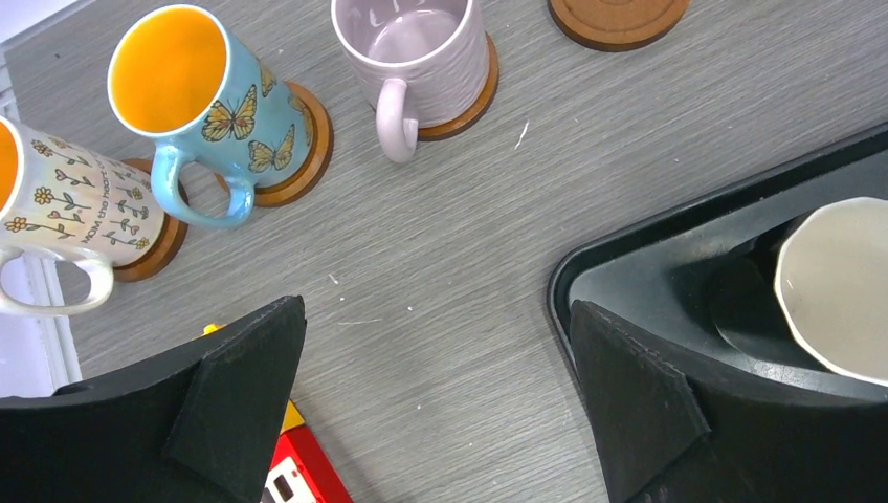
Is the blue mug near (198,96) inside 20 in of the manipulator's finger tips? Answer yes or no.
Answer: yes
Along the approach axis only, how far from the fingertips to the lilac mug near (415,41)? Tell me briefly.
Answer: 11.3 in from the fingertips.
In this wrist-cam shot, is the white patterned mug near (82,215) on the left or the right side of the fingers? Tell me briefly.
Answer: I'm going with left.
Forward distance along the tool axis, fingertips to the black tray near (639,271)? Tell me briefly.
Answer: Approximately 4.5 in.
